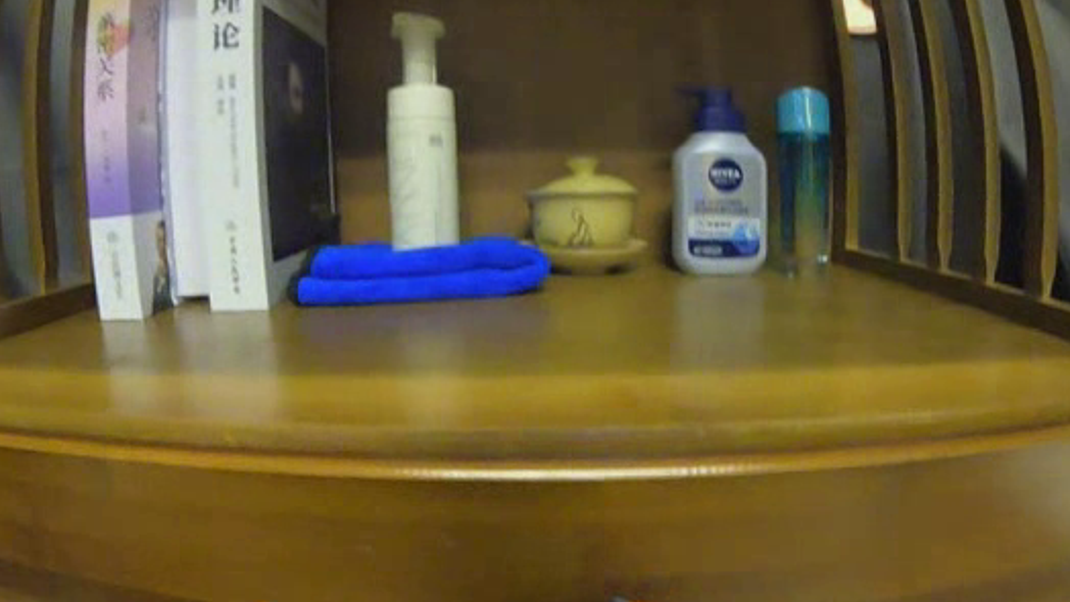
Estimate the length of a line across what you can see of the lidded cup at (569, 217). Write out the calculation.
True span ≈ 6.6 cm
Edge pixels: (530, 222), (635, 209)
Span in pixels = √((635 − 530)² + (222 − 209)²) = 106 px
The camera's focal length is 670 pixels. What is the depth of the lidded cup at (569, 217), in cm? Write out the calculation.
Depth = focal length × true span / span in pixels = 670 × 6.6 / 106 = 41.7 cm
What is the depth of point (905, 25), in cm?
31.5
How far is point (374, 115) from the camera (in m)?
0.472
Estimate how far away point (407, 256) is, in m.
0.346
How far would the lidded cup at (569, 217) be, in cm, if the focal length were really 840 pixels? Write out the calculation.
Depth = focal length × true span / span in pixels = 840 × 6.6 / 106 = 52.3 cm
